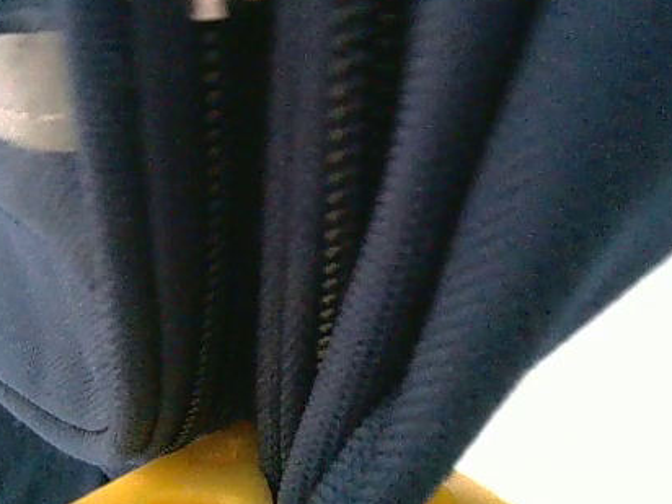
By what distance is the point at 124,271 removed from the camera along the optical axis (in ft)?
0.23

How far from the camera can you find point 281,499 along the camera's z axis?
6.7 centimetres

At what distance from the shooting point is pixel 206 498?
7.2 cm

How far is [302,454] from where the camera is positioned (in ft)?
0.21

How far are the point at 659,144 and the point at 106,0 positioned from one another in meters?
0.05

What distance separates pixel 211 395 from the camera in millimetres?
80

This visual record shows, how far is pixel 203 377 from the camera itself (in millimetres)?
78

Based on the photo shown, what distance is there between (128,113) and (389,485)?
42 millimetres

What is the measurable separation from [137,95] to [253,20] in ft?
0.04

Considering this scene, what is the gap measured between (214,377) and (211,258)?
0.056 feet

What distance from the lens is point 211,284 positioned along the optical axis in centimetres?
7.2

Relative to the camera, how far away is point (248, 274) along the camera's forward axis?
0.07m

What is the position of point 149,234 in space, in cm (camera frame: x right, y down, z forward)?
(-2.0, -0.2, 6.7)

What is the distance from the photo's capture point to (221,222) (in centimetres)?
6.9

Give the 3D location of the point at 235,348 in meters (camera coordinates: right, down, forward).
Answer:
(-0.012, 0.012, 0.078)

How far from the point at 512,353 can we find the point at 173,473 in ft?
0.14

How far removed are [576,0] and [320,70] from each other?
20 millimetres

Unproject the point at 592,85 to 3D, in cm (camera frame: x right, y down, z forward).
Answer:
(1.9, -1.2, 4.8)
